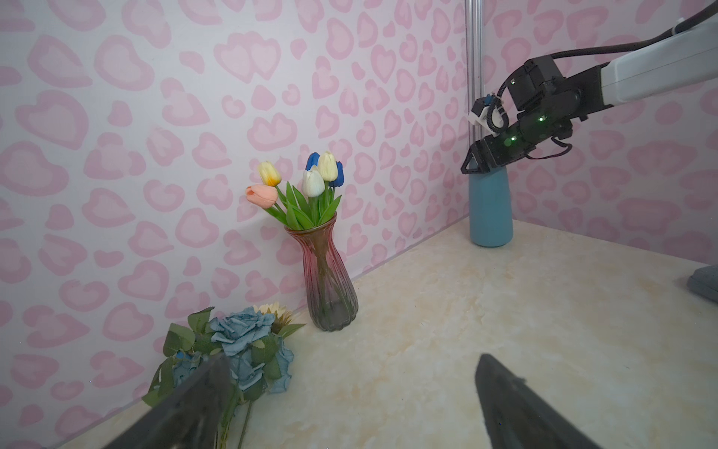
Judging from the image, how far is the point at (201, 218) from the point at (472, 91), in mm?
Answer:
780 millimeters
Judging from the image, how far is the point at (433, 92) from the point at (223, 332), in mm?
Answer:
721 millimeters
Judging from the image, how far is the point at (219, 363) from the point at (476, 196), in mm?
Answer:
663 millimeters
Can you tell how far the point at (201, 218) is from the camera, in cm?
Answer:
48.2 centimeters
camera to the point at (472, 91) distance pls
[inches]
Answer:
29.0 inches
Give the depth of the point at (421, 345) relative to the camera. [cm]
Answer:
43.4 centimeters
